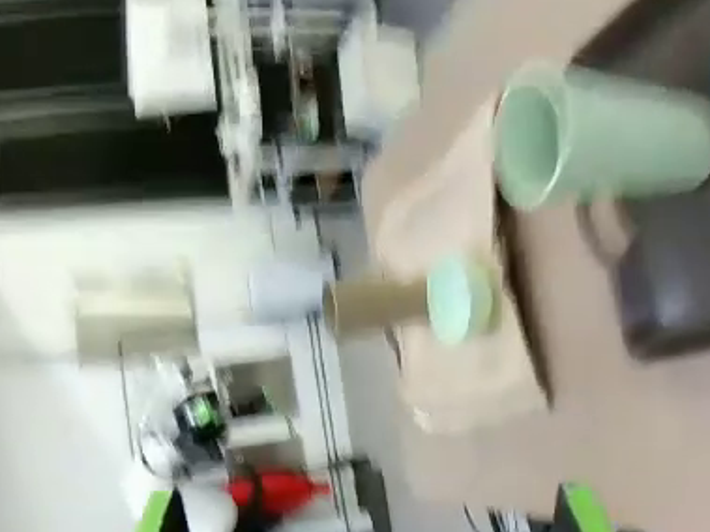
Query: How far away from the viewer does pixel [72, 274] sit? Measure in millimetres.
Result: It's about 4308 mm away.
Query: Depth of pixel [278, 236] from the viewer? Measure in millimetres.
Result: Its depth is about 4696 mm.
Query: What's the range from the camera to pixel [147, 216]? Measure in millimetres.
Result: About 4506 mm from the camera.
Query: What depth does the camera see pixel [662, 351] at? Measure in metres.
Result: Estimated at 0.530 m.
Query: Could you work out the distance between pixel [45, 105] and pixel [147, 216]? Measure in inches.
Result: roughly 40.9 in
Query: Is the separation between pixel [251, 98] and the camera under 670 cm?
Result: yes
